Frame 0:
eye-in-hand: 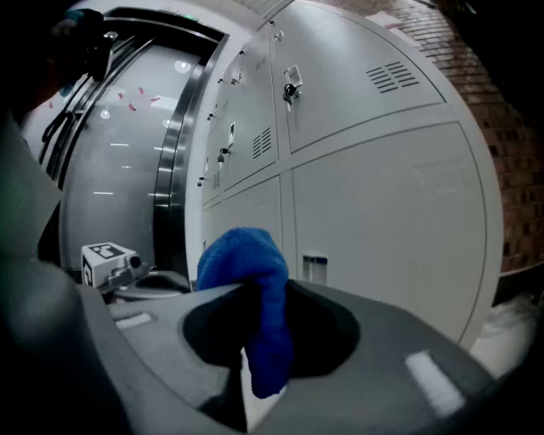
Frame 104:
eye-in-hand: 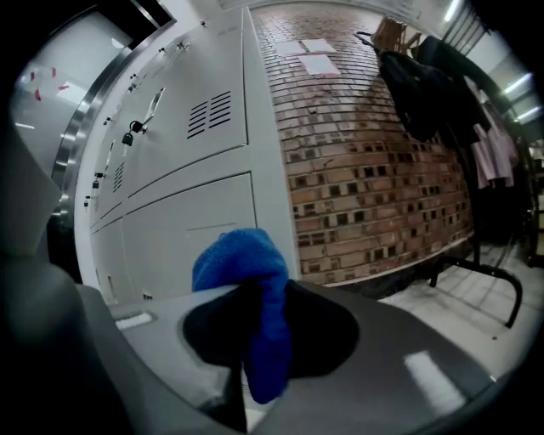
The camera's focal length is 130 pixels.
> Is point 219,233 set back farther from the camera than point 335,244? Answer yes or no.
No
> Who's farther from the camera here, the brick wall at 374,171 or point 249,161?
The brick wall at 374,171
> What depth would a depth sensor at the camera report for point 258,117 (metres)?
Approximately 0.121 m
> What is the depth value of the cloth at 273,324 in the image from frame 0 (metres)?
Approximately 0.090 m
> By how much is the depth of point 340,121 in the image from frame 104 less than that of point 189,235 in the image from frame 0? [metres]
0.110 m
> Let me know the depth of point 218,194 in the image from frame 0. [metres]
Approximately 0.473 m
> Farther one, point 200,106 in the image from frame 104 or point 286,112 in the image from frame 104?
Point 286,112 in the image from frame 104
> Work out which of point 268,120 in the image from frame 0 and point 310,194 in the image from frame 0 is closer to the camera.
Point 310,194 in the image from frame 0
